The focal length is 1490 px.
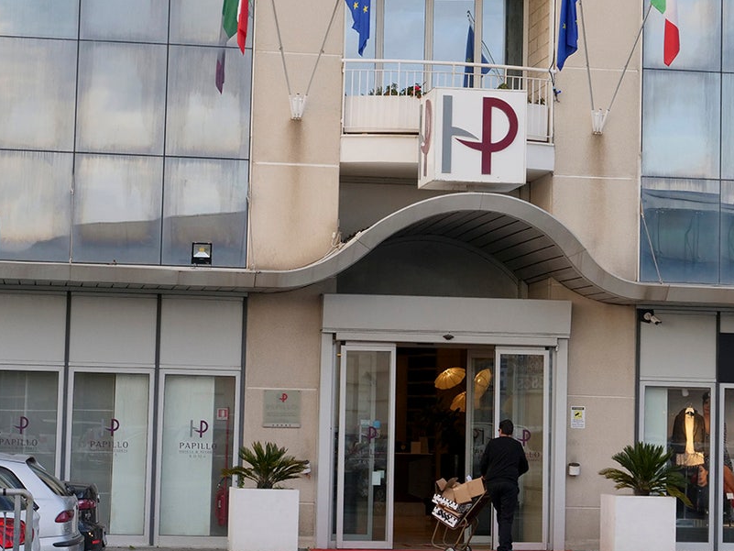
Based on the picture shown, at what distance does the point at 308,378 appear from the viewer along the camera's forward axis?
19.9 meters

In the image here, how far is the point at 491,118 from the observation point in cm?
1858

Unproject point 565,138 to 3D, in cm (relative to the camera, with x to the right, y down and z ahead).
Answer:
(271, -186, 2025)

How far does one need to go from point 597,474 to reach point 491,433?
154 centimetres

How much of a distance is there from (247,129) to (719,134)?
21.4 ft

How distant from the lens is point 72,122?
19706mm

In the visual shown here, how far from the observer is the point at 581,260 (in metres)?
18.5

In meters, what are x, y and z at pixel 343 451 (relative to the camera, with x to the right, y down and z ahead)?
(-0.31, 2.31, 19.69)

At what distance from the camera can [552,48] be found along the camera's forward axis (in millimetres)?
20469

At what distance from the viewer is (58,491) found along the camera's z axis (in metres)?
13.2

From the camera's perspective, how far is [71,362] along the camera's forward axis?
1964 cm

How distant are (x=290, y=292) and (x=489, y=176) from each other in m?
3.25

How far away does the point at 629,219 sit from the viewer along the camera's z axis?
20334 mm

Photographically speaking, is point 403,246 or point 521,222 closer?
point 521,222

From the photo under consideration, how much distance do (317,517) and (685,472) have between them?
512cm

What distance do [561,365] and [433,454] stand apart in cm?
400

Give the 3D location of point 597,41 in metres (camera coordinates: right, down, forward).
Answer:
(3.16, -3.22, 20.44)

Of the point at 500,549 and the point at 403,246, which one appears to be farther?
the point at 403,246

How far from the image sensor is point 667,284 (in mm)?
19839

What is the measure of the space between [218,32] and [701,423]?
8476 mm
